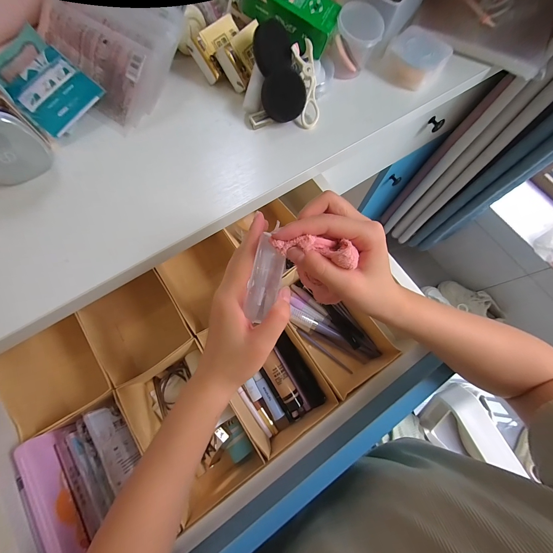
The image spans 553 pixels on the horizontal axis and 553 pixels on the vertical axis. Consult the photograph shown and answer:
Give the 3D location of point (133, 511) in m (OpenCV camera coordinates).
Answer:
(-0.116, 0.190, 0.209)

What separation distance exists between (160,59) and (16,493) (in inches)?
20.93

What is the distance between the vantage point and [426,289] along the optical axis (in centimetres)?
107.5

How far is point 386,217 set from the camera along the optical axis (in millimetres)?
985

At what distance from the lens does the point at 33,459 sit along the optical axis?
0.285m

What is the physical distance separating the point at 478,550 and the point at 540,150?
0.734m

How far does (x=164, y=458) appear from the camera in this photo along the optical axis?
212 millimetres

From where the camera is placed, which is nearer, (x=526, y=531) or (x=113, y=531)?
(x=526, y=531)

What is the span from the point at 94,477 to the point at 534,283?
3.960ft

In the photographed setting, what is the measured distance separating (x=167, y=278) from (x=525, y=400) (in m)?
0.491

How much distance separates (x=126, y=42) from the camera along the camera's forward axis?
0.327 meters

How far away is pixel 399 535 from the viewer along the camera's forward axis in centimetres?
19.7

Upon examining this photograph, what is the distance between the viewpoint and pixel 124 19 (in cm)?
33.5

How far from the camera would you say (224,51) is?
1.114ft

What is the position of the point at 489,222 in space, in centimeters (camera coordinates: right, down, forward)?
(71.3, -18.1, 86.8)

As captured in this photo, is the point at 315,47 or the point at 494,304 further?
the point at 494,304

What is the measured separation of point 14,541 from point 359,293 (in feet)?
1.374

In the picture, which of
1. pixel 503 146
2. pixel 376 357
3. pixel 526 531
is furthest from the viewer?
pixel 503 146

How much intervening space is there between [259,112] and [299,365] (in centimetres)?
37.0

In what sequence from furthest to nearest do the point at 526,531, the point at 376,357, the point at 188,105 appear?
the point at 376,357
the point at 188,105
the point at 526,531

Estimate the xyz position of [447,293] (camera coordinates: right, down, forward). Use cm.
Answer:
(70.3, 7.0, 106.5)

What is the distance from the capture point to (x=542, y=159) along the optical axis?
56.4cm

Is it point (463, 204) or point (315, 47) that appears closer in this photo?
point (315, 47)
